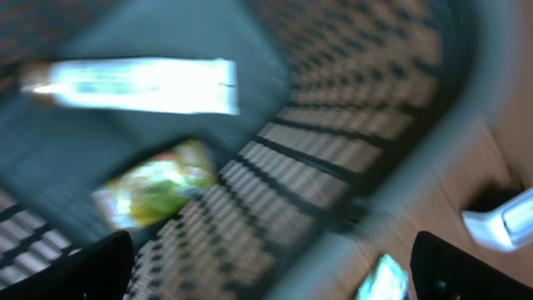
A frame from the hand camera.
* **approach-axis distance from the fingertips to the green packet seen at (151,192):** 19.2 centimetres.
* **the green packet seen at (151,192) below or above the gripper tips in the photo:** Above.
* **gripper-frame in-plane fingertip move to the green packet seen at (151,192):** Left 13.6 centimetres, then down 11.0 centimetres.
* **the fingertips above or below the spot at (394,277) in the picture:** Above.
